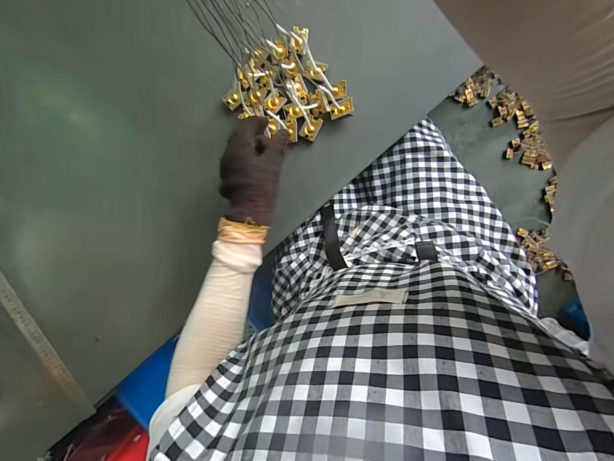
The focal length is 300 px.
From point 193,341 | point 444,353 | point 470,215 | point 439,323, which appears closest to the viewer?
point 444,353

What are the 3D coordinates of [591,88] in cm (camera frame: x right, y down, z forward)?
(11.2, -5.6, 11.8)

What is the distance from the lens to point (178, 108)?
2.243 feet

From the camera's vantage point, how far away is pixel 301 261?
516 mm

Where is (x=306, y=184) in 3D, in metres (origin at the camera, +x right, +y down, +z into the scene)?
(-0.001, -0.078, 0.498)

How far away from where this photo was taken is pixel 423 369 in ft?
0.59

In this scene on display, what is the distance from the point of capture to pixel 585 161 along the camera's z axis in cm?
13.5

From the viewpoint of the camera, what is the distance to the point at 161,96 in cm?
66.1

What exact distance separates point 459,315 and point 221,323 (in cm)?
27.3

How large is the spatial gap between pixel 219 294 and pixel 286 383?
0.19m

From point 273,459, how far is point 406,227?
31.7 centimetres

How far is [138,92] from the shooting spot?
63.2cm

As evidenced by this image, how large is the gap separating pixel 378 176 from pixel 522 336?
1.304ft

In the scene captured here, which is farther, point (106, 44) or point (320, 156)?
point (106, 44)

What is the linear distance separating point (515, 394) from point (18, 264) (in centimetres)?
81.1

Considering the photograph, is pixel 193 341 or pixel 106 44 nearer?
pixel 193 341

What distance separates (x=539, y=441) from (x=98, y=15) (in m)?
0.84

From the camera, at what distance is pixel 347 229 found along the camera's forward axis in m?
0.52

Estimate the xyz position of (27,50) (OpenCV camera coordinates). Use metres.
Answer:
(-0.497, -0.320, 0.531)

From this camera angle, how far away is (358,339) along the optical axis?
8.43 inches

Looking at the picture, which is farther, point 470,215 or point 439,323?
point 470,215

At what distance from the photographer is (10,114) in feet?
1.73

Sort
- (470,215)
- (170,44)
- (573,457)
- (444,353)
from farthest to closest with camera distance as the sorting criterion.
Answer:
(170,44) → (470,215) → (444,353) → (573,457)
